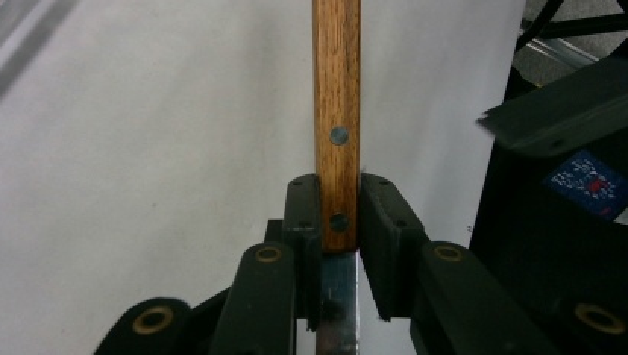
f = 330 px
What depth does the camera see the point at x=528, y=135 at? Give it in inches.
The range from the camera to the point at x=528, y=135 is 3.5 inches.
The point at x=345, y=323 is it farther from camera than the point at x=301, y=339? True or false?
false
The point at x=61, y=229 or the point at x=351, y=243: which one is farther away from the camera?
For the point at x=61, y=229 versus the point at x=351, y=243, the deeper object is the point at x=61, y=229.
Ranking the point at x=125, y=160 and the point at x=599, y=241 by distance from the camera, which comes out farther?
In this photo, of the point at x=125, y=160 and the point at x=599, y=241, the more distant one is the point at x=599, y=241.
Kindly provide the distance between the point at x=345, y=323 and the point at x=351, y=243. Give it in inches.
The real-world distance between the point at x=345, y=323 and the point at x=351, y=243 is approximately 0.9 inches.
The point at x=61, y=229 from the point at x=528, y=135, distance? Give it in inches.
In the real scene, the point at x=61, y=229 and the point at x=528, y=135 are separated by 6.5 inches, point to point.
